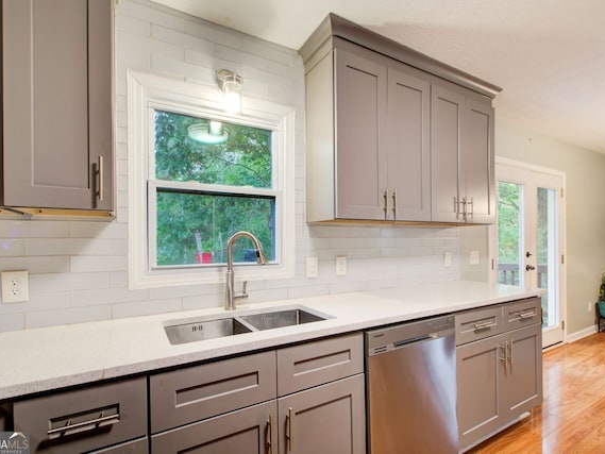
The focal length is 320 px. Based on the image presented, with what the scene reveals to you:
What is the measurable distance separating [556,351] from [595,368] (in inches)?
19.4

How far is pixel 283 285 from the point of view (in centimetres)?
199

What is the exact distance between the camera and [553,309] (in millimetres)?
3875

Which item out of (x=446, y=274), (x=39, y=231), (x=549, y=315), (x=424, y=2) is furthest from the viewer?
(x=549, y=315)

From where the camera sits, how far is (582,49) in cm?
208

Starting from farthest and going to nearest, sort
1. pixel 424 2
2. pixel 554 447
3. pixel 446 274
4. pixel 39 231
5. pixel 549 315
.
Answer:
pixel 549 315 → pixel 446 274 → pixel 554 447 → pixel 424 2 → pixel 39 231

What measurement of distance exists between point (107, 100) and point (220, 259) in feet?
3.15

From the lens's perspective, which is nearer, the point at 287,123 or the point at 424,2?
the point at 424,2

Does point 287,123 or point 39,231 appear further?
point 287,123

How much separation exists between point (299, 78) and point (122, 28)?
100 cm

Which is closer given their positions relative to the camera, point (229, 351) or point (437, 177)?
point (229, 351)

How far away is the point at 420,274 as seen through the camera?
2.61 meters

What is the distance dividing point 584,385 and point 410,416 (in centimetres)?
235

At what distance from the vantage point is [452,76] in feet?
7.46

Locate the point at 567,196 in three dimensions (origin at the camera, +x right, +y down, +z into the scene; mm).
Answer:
(3298, -384, 4013)

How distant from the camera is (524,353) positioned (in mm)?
2185

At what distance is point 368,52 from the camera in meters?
1.92

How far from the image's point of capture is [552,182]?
383 cm

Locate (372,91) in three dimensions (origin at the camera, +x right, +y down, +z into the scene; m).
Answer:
(0.42, -0.81, 1.94)

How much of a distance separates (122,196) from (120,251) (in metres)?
0.27

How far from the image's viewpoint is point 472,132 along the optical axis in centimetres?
240

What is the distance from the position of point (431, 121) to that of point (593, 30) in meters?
0.99

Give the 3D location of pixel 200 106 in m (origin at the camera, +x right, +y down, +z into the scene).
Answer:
(-0.57, -0.67, 1.79)
